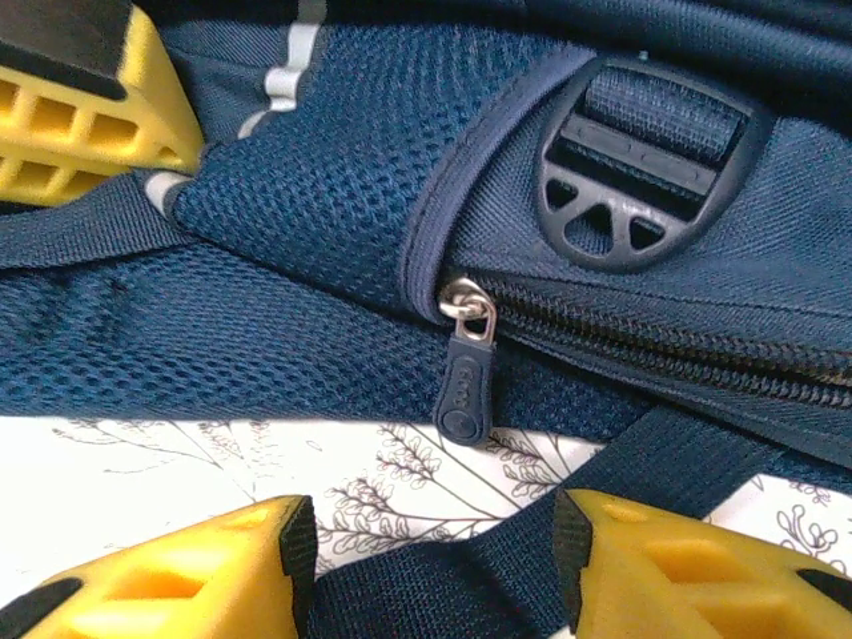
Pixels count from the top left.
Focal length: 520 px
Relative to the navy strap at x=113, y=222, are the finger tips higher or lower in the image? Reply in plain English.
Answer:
In the image, the finger tips appear lower than the navy strap at x=113, y=222.
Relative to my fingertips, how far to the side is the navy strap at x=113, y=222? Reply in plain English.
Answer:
Lining my fingers up with the navy strap at x=113, y=222 takes a sideways move of 0.081 metres left.
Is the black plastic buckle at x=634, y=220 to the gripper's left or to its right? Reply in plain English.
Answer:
The black plastic buckle is positioned to the gripper's right.
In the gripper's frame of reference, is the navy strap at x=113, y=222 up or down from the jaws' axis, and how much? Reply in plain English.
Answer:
Viewed through the wrist-mounted camera, the navy strap at x=113, y=222 is displaced vertically from the gripper's boresight by 0.039 metres up.
